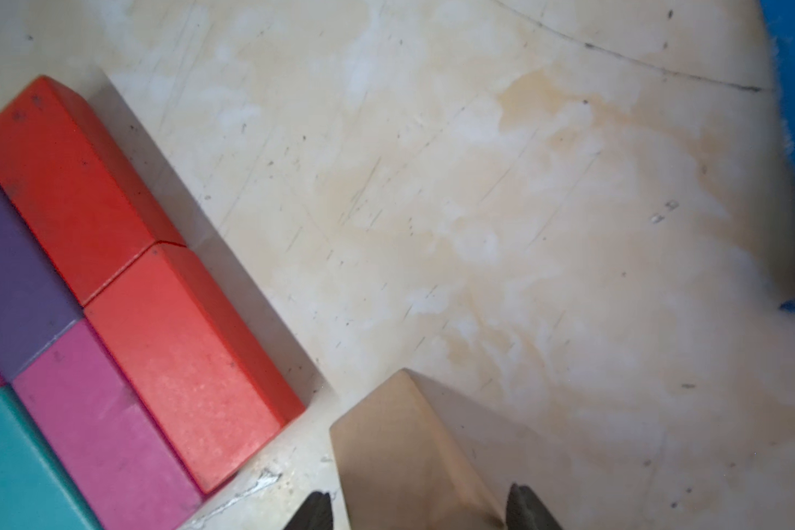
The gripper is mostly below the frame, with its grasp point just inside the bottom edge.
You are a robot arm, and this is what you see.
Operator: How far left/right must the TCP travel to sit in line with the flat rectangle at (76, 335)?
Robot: left: 9.8 cm
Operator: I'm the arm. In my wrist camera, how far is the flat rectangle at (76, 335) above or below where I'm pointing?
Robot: up: 3.3 cm
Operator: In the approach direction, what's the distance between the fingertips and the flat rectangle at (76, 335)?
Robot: 2.6 cm
